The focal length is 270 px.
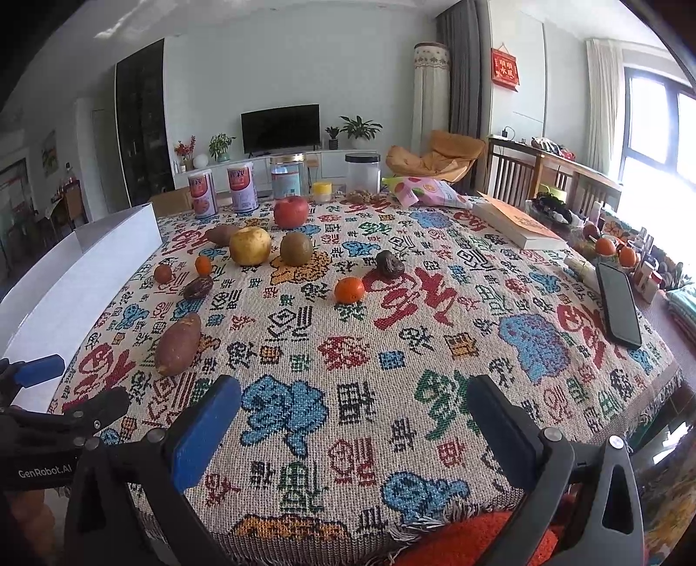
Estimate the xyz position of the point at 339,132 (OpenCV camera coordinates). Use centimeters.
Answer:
(-13.5, -179.1, 248.3)

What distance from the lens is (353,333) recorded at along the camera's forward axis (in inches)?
10.41

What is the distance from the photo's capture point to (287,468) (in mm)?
156

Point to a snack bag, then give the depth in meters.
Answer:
(429, 191), 0.561 meters

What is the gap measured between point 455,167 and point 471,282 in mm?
1713

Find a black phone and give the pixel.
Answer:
(620, 304)

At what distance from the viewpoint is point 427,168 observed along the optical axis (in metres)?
2.064

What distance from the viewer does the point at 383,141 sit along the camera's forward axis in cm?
257.7

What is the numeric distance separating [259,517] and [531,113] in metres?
3.148

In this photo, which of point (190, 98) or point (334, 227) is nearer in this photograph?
point (334, 227)

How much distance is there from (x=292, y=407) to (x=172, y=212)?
2965mm

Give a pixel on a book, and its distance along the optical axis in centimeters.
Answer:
(517, 224), 43.3 centimeters

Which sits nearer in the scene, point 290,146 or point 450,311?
point 450,311

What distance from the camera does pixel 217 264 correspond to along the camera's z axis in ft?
1.268

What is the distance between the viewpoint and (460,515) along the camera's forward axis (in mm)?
122

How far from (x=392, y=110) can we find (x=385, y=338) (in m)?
3.002

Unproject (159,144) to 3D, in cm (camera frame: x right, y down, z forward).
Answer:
(-221.9, -178.8, 211.6)

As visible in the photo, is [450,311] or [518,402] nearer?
[518,402]

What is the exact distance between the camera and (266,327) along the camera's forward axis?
27.0cm

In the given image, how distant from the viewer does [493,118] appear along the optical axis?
1764mm
